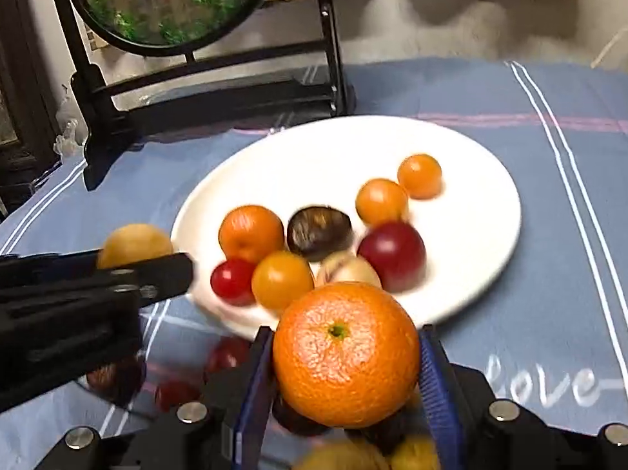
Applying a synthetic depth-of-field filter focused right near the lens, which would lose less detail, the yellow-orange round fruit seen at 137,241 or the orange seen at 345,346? The orange.
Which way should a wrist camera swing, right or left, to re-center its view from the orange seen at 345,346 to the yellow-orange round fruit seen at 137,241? Left.
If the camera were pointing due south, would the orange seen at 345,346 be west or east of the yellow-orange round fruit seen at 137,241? West.
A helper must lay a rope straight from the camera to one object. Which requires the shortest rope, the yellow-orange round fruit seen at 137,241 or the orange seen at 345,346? The orange.
